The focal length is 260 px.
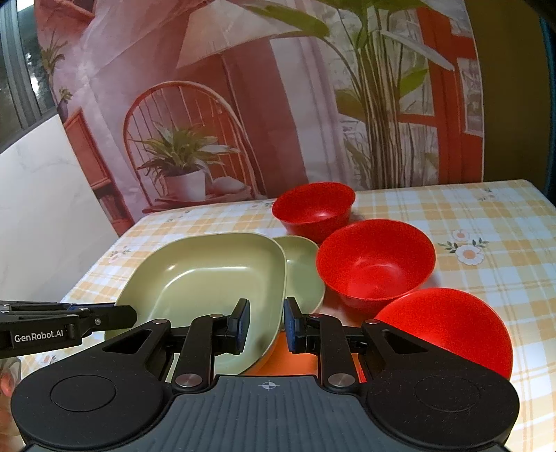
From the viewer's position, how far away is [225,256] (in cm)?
22.2

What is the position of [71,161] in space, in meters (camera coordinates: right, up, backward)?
(-0.884, 0.366, -0.870)

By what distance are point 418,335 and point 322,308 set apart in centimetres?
10.9

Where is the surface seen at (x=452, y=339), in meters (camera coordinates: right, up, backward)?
(0.157, -0.081, -0.168)

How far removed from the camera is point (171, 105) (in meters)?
0.545

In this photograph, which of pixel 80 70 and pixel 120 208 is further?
pixel 120 208

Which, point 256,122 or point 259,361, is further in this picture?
point 256,122

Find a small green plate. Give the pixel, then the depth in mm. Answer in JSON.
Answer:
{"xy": [304, 268], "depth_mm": 310}

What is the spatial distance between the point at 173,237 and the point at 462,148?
61.7cm

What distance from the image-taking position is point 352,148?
485 millimetres

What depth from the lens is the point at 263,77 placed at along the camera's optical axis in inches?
17.53

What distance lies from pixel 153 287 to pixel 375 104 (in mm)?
470

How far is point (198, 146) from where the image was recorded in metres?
0.602

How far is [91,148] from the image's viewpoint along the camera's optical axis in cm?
72.7

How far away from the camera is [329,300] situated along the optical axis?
0.886 feet

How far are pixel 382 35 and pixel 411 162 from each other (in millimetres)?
258

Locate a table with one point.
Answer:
(493,223)

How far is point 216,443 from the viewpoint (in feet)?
0.123

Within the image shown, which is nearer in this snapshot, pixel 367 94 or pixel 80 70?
pixel 367 94
